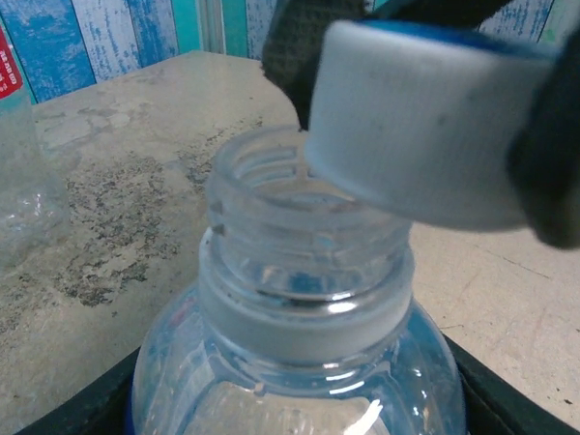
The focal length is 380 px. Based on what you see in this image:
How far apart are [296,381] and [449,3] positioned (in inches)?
2.61

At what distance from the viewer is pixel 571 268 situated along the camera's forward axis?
26.1 centimetres

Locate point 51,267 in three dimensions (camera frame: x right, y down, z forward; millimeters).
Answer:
(-158, 33, 249)

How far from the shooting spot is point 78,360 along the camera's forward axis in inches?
7.70

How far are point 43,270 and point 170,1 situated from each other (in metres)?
0.574

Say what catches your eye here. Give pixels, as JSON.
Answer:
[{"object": "blue cap", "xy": [426, 123]}, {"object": "clear bottle", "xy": [302, 373]}]

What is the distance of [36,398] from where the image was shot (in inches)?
7.04

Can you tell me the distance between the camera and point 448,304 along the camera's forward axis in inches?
9.12

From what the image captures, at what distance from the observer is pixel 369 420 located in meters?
0.063

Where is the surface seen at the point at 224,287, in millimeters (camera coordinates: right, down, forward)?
(-12, 12, 67)

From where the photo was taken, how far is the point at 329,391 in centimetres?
6.5

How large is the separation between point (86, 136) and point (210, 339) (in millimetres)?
407

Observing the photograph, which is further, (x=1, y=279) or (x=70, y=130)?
(x=70, y=130)

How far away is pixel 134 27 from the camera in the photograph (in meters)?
0.600

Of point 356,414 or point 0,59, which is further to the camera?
point 0,59

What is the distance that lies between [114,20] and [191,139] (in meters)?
0.306

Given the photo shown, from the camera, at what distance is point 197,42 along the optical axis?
2.403 feet

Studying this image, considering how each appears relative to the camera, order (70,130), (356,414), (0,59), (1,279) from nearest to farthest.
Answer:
1. (356,414)
2. (0,59)
3. (1,279)
4. (70,130)
